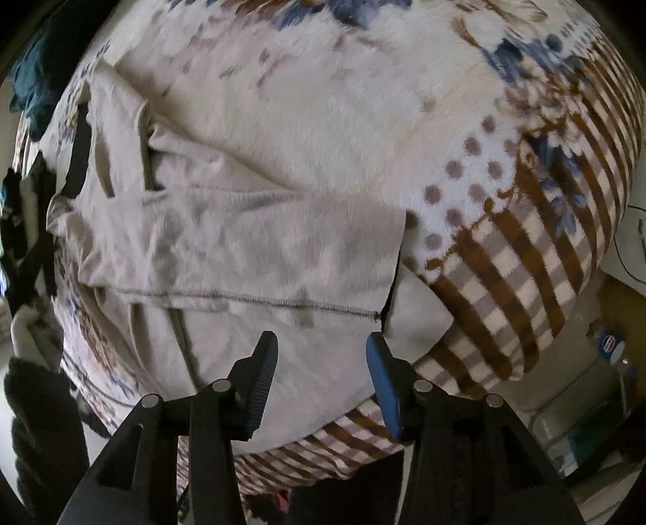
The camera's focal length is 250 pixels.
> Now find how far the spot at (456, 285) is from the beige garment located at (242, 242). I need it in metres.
0.124
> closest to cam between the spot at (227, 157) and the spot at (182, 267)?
spot at (227, 157)
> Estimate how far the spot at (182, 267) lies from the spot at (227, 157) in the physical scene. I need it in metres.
0.086
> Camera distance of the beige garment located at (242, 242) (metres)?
0.145
